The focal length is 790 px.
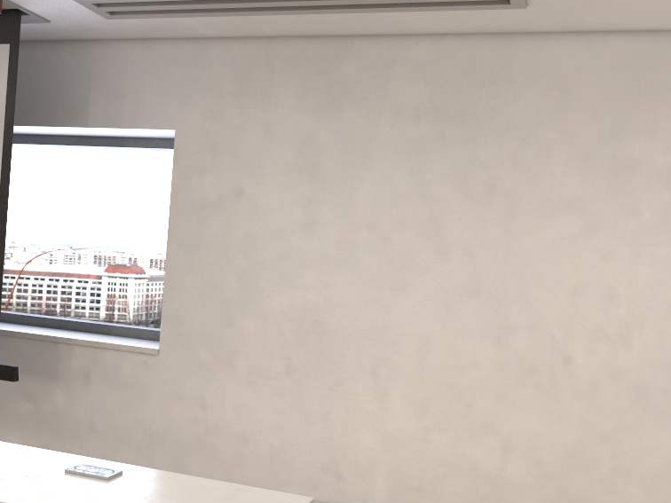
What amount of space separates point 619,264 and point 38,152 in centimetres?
412

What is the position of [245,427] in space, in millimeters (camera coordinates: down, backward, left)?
(1095, -4854, 561)

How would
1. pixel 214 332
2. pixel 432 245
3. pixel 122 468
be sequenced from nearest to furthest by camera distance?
pixel 122 468
pixel 432 245
pixel 214 332

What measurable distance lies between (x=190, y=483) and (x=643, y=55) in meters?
3.27

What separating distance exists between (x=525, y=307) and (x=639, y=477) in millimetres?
1069

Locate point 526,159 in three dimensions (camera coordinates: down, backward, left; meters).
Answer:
(-0.51, -4.46, -1.06)

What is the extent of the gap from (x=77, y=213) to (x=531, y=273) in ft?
10.7

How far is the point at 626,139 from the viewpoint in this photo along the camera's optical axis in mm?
4325

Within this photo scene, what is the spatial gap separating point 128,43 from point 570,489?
12.6 ft

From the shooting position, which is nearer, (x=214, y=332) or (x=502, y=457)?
(x=502, y=457)

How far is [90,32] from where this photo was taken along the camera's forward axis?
504 cm

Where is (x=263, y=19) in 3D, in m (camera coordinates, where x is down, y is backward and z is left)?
(-1.33, -4.54, 0.42)

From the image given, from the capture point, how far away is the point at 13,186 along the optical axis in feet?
19.2

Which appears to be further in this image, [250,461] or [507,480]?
[250,461]

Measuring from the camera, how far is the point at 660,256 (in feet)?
14.0

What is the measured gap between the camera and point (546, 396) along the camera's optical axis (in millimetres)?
4388

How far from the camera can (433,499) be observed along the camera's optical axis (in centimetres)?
454

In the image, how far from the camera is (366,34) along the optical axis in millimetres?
4696

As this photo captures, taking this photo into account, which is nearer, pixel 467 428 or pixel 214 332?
pixel 467 428

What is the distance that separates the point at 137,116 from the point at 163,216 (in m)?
0.75

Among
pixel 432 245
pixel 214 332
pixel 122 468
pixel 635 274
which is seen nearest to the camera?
pixel 122 468

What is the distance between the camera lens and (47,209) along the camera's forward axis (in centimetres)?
578

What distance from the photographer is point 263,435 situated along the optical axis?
4.82 metres
